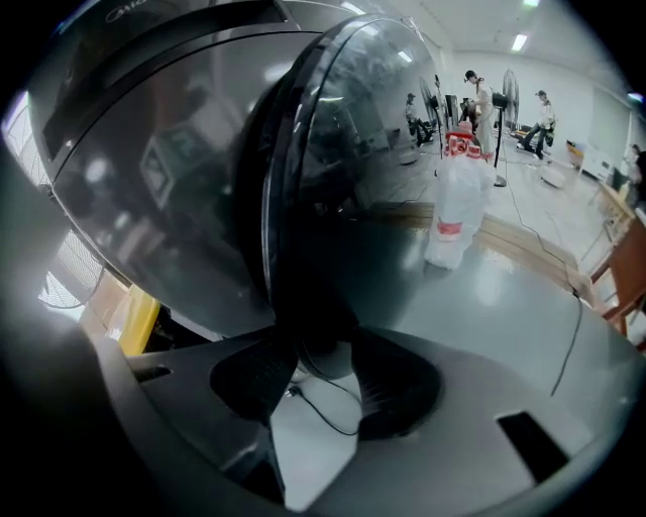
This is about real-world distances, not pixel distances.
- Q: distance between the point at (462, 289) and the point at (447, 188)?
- About 43.9 cm.
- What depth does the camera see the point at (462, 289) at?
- About 51.7 cm.
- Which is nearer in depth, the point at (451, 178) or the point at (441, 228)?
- The point at (451, 178).
